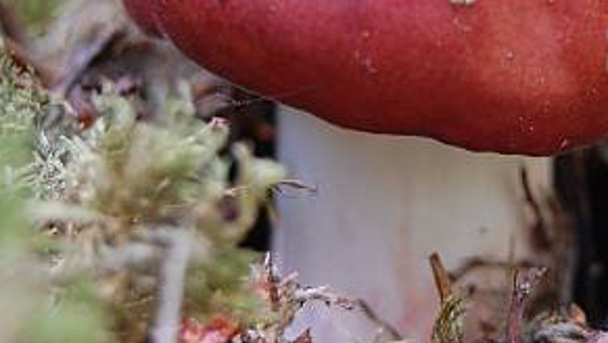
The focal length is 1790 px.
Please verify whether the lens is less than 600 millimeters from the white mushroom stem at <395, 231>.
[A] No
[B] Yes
[B]
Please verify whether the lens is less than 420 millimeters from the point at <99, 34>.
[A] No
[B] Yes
[B]
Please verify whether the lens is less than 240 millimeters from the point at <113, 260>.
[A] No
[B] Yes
[B]
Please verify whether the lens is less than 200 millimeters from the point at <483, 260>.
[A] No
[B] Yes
[A]
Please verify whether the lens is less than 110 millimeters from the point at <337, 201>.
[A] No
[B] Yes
[A]
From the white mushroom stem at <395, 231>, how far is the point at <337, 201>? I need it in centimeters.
0.9 centimeters
